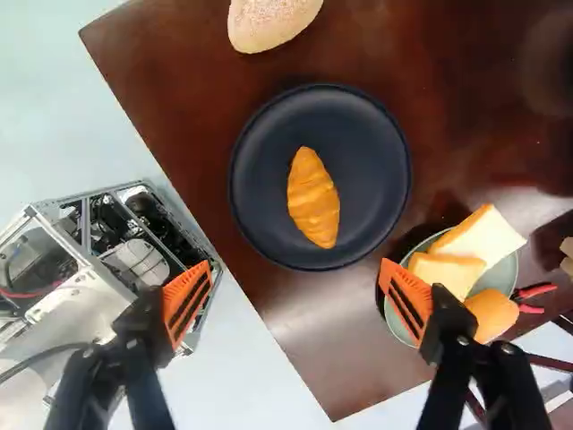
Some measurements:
<question>What's the camera's distance to the croissant at x=313, y=200? Round it.</question>
<answer>27 cm</answer>
<question>Guess how far the black plate at x=367, y=179 is from the lens. Round it.</question>
<answer>31 cm</answer>
<question>The green plate at x=508, y=273 and the spot at pixel x=271, y=257: which one is nearer to the camera?</question>
<answer>The spot at pixel x=271, y=257</answer>
<question>Looking at this photo, what's the depth of the dark table at x=313, y=359? Round it.</question>
<answer>41 cm</answer>
<question>Distance of the spot at pixel x=529, y=234 from the lens? Round it.</question>
<answer>38 cm</answer>
<question>What's the z-distance of the spot at pixel x=430, y=110 from the camera? Round it.</question>
<answer>29 cm</answer>
<question>Please tell me the depth of the spot at pixel x=506, y=321 as seen from the camera. Round it.</question>
<answer>35 cm</answer>
